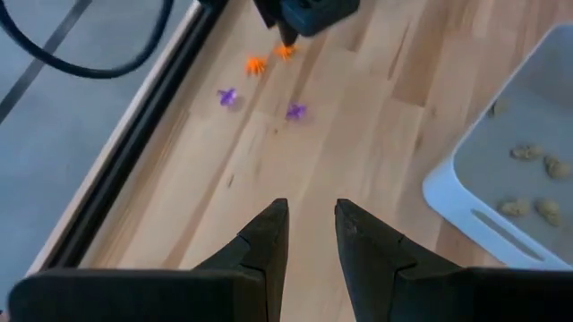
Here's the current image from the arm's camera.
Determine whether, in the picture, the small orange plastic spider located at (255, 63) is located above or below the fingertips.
Above
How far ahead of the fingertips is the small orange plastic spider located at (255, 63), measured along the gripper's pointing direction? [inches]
10.5 in
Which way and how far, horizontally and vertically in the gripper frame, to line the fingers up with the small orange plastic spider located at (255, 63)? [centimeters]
Left: 5.0 cm, up: 5.0 cm
